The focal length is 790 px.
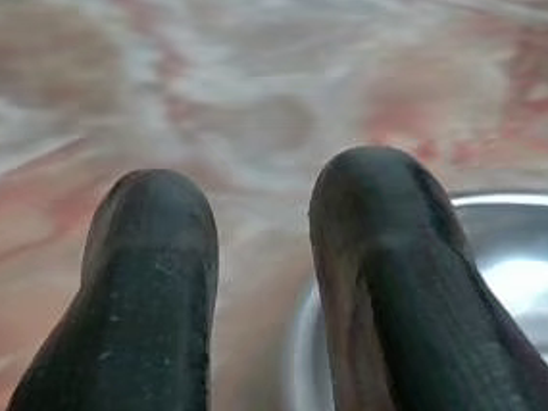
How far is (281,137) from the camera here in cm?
38.9

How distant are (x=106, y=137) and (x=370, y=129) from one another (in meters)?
0.134

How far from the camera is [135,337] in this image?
0.066 metres

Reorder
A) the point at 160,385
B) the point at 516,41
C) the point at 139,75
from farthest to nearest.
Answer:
the point at 516,41 → the point at 139,75 → the point at 160,385

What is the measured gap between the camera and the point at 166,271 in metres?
0.075

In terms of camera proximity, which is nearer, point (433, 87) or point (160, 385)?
point (160, 385)

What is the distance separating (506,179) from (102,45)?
0.248 meters

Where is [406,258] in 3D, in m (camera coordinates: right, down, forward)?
(0.013, 0.005, 0.079)

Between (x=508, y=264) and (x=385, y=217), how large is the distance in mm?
206

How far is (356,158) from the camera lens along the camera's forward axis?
0.106 meters

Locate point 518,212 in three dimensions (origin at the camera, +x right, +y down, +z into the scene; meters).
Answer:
(0.086, 0.002, 0.286)

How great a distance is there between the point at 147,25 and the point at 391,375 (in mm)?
462

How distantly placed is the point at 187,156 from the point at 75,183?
55mm

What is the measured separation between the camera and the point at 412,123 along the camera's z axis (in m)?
0.415

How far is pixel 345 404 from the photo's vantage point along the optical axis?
90mm

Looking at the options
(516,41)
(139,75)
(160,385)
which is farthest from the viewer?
(516,41)

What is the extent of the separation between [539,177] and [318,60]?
0.512ft

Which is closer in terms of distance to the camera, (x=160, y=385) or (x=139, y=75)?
(x=160, y=385)

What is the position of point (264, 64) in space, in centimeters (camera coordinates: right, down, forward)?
(-0.6, -8.5, 46.5)

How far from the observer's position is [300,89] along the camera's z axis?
1.435ft

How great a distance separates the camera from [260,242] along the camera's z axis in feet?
1.026

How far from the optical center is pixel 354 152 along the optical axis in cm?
11.0
